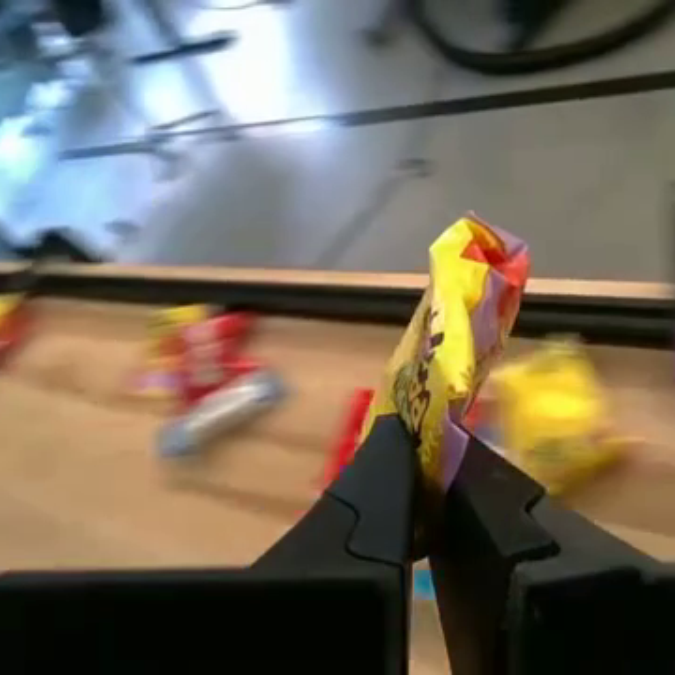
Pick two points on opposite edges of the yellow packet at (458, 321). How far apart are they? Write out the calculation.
Actual size ≈ 3.6 cm
Edges: (416, 434), (493, 228)
Apparent size = √((493 - 416)² + (434 - 228)²) = 220 px
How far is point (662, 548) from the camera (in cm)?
27.3
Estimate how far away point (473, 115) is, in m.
1.88
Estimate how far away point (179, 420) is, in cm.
41.7
